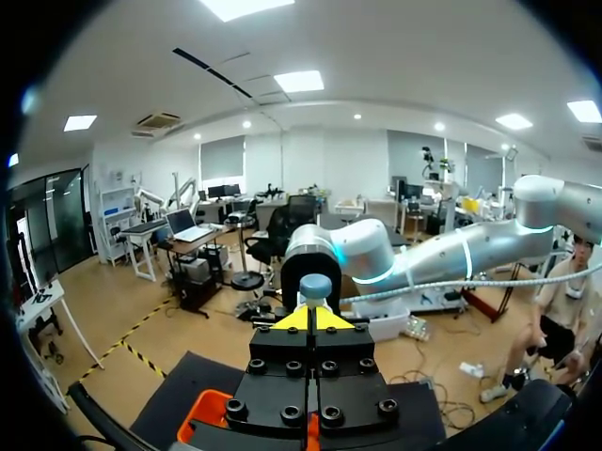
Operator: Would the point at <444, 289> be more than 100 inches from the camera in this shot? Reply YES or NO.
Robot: NO
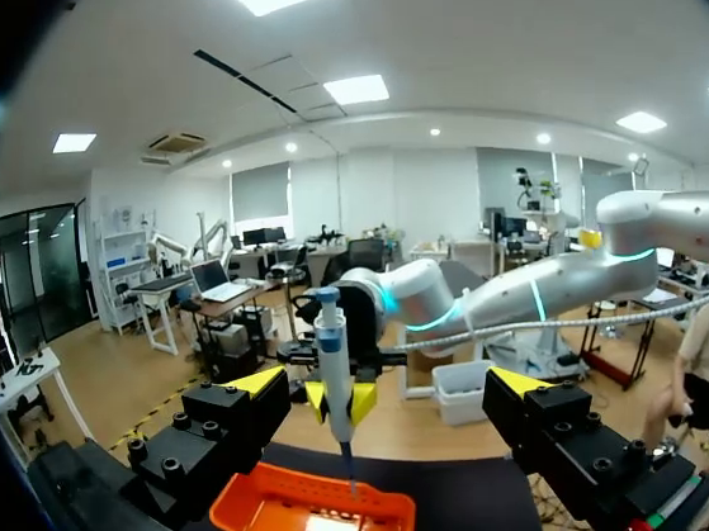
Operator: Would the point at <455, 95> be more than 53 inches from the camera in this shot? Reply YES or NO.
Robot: YES
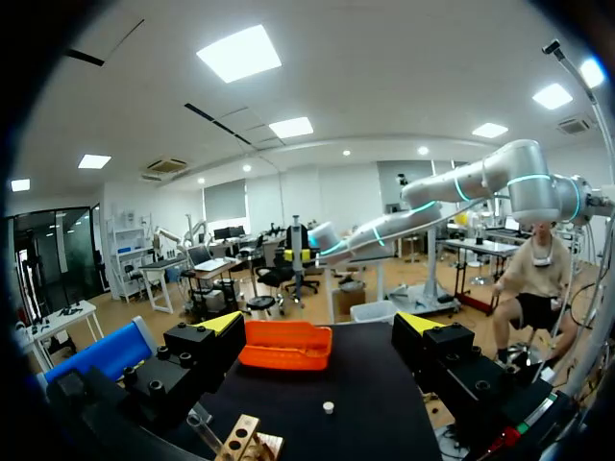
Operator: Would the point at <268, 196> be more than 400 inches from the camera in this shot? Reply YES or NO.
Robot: NO
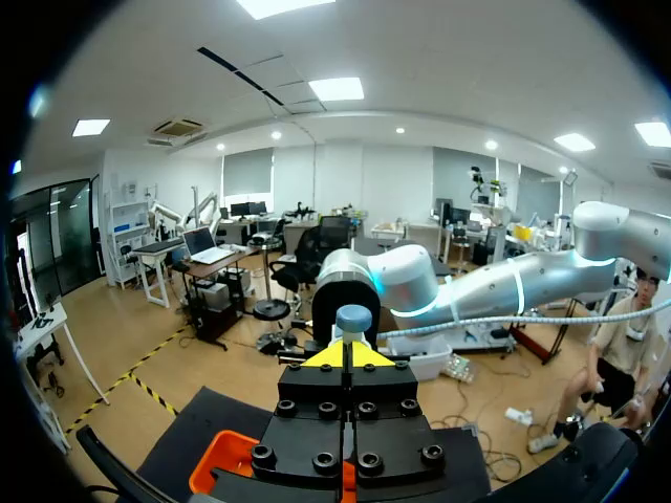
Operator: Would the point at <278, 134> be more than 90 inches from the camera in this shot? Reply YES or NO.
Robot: YES
